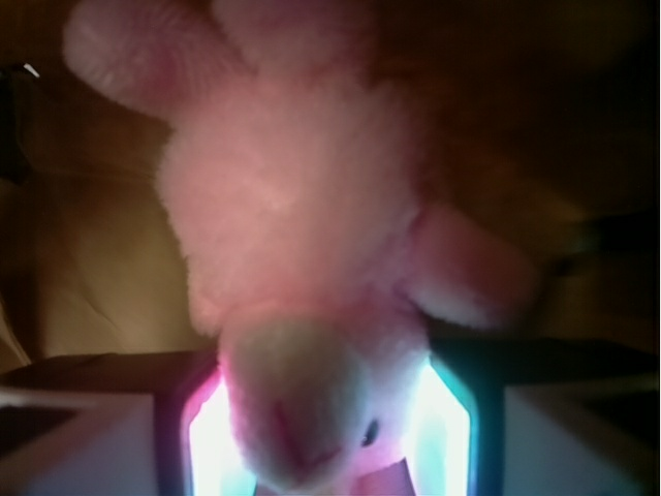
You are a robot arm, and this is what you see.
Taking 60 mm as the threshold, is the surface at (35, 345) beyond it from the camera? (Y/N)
Y
